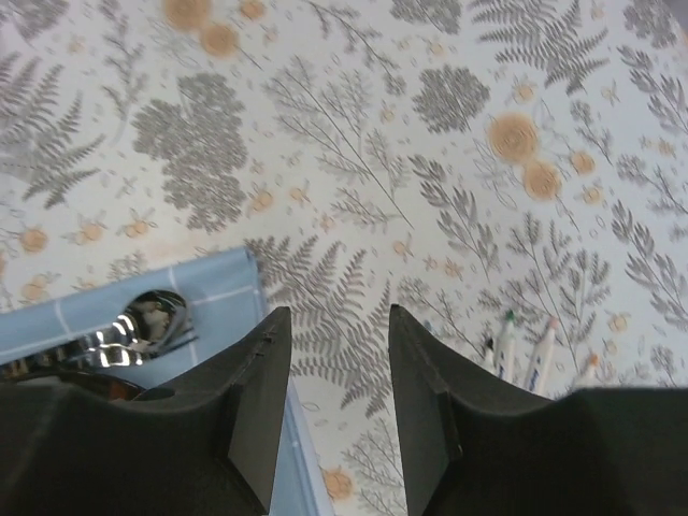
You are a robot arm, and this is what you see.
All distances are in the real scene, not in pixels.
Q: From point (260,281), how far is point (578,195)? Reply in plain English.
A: The distance is about 0.253 m.
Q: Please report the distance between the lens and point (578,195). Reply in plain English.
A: Close to 0.326 m.
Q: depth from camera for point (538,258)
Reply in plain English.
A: The camera is 0.318 m from point (538,258).
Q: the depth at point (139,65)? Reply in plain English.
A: I'd estimate 0.338 m.
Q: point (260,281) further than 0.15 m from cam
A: Yep
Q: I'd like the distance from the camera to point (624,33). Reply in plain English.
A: The camera is 0.350 m from point (624,33).
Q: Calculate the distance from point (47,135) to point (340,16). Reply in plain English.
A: It comes to 0.253 m.
